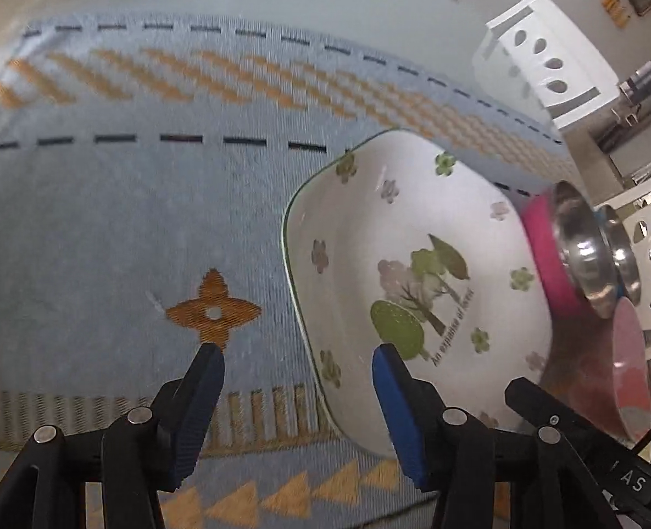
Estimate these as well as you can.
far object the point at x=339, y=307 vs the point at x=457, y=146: the point at x=457, y=146
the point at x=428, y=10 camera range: 0.425 m
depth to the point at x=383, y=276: 0.186 m
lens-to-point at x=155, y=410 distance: 0.073 m
